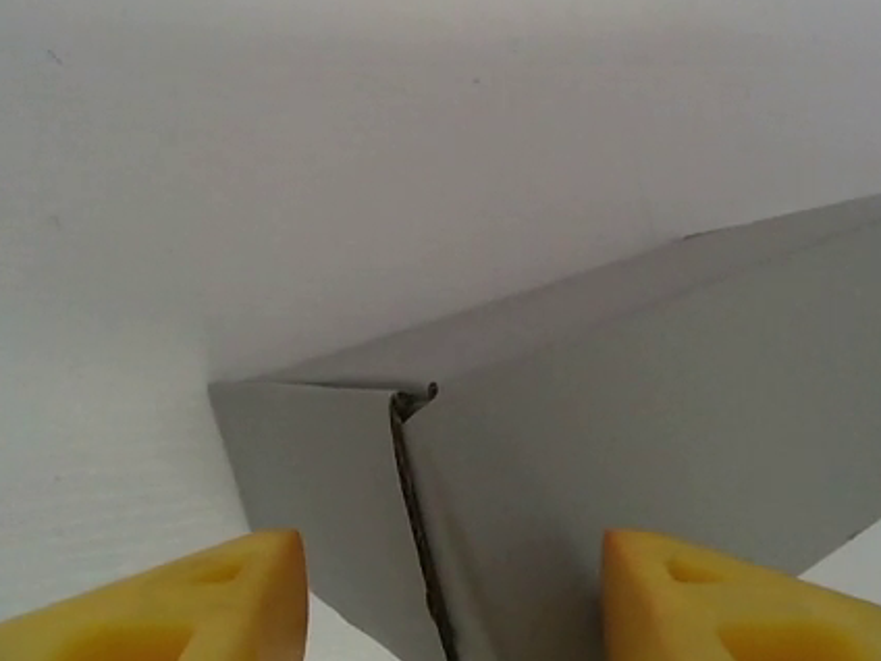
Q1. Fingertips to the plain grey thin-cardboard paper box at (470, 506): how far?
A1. about 0.007 m

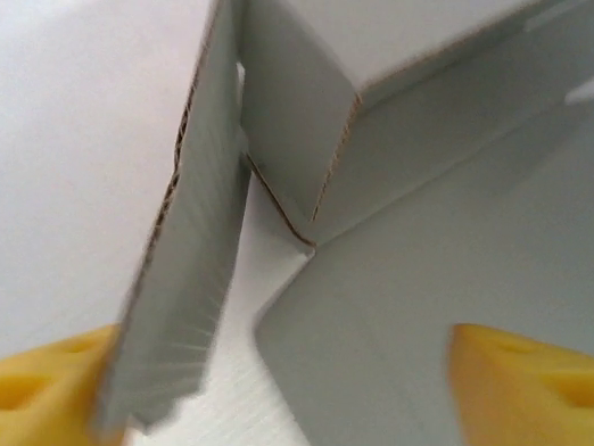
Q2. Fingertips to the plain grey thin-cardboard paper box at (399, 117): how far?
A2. about 0.123 m

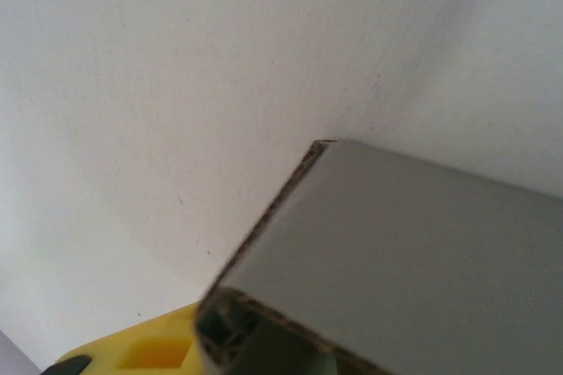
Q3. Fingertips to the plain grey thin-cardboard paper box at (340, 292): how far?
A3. about 0.049 m

